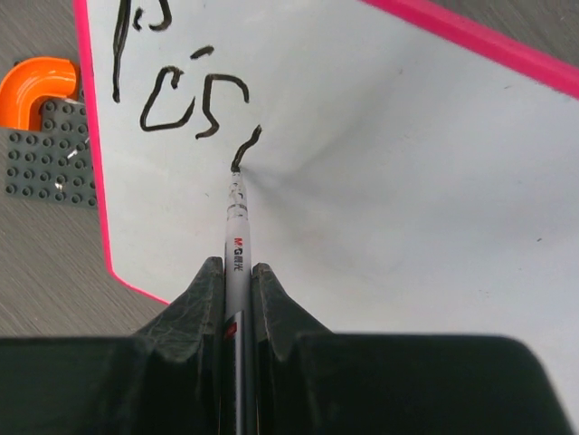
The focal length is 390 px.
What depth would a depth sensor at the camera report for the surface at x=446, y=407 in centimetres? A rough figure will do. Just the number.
3

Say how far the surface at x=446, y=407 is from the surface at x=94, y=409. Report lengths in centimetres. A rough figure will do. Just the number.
3

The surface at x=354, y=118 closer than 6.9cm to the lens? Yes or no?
No.

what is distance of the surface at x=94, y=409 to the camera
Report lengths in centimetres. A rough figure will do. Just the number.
3

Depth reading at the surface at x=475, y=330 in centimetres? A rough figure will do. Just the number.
24

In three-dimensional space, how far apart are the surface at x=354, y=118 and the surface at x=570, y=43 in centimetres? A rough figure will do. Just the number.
31

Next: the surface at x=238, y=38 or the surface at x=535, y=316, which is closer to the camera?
surface at x=238, y=38

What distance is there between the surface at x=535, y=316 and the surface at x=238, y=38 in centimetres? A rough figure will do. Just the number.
20

